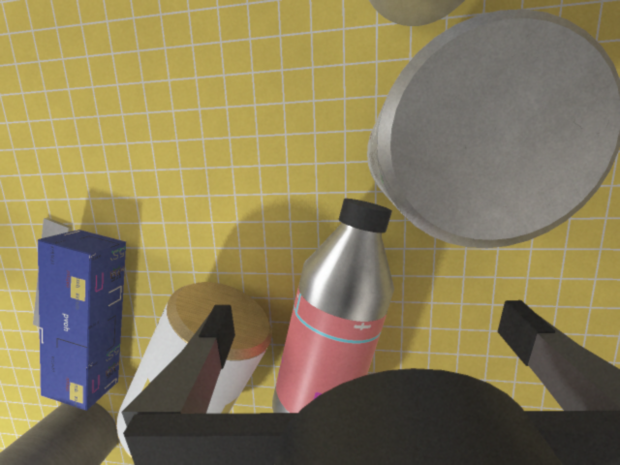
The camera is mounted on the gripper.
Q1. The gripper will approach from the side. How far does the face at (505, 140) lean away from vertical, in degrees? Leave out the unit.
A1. 90

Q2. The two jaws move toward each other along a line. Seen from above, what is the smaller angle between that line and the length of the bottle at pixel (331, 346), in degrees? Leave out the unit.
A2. 76

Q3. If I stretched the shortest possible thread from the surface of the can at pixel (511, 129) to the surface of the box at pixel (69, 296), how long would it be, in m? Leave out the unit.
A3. 0.202

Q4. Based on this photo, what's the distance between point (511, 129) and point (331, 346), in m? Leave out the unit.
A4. 0.137

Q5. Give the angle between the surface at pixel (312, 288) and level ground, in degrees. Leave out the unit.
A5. 42

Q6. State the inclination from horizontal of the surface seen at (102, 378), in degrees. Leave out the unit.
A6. 90

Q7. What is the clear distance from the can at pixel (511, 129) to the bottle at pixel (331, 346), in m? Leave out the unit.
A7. 0.005

